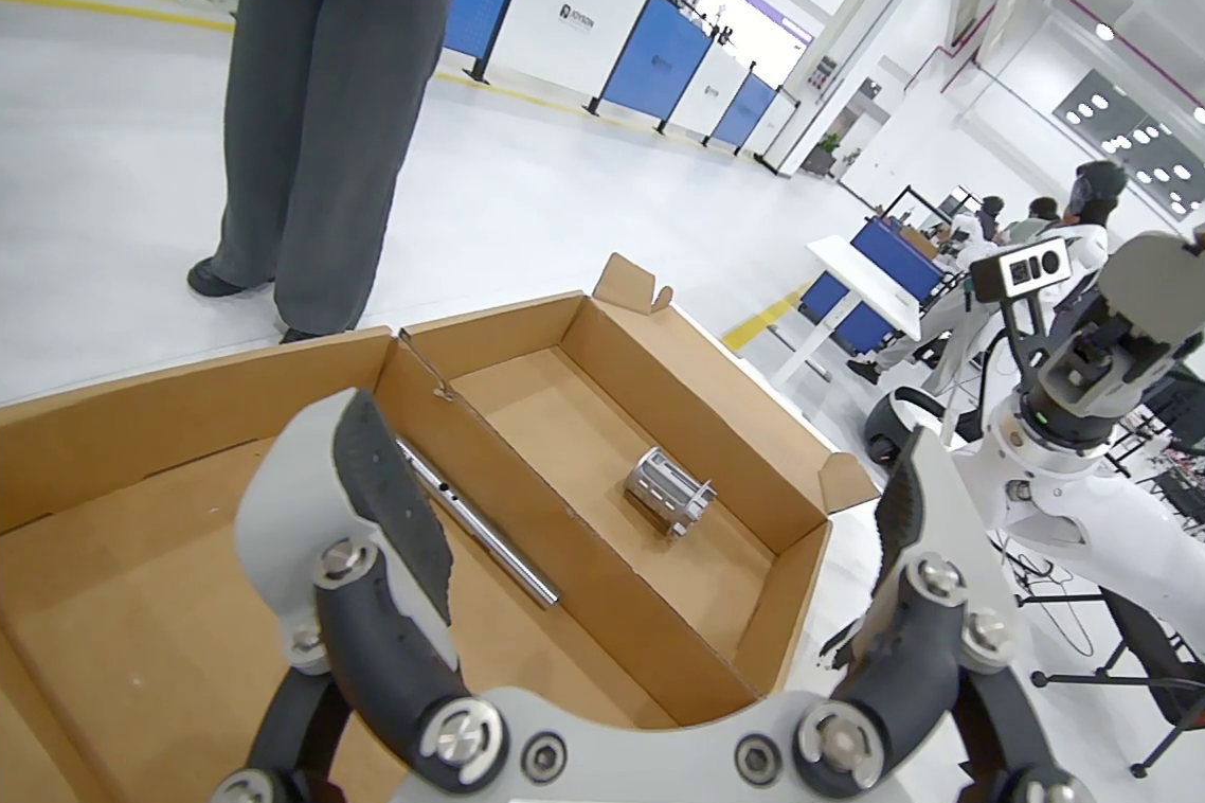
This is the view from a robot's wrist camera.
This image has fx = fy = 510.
Estimate depth: the rod. [cm] Number only.
31.9
What is the real-world size of the cylinder at its longest? [cm] Number only.
6.6
how far away is the cylinder from the camera in this shot
[cm] Number only.
39.6
